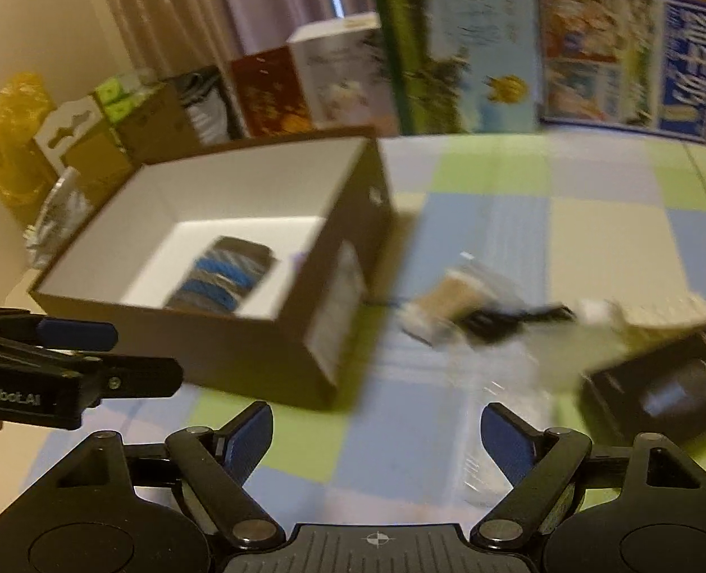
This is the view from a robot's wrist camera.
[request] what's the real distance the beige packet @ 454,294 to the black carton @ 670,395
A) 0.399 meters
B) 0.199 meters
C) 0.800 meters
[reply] B) 0.199 meters
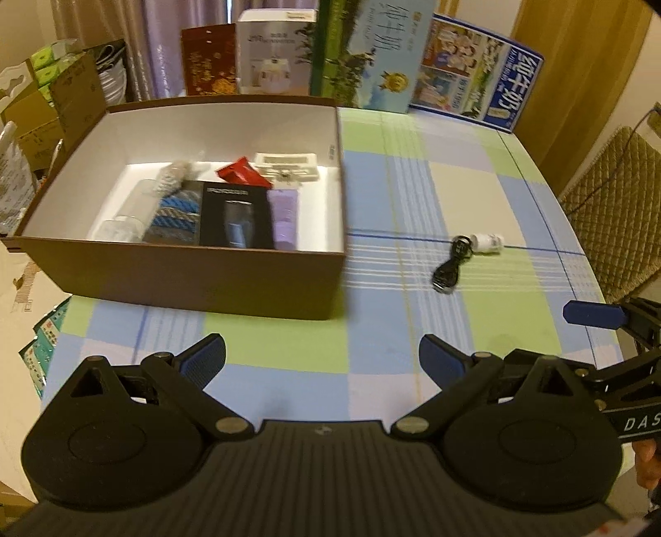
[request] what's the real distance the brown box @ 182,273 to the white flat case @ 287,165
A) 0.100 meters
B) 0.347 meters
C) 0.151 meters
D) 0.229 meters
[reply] D) 0.229 meters
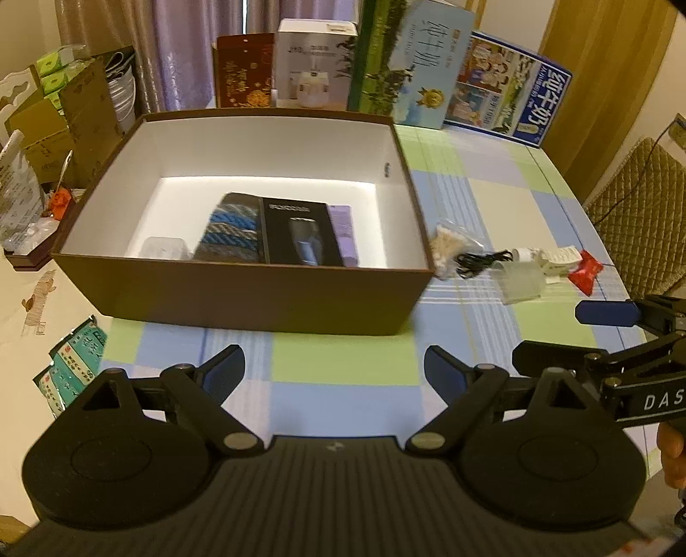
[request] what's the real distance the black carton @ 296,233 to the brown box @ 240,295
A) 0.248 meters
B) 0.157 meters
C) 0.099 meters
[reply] C) 0.099 meters
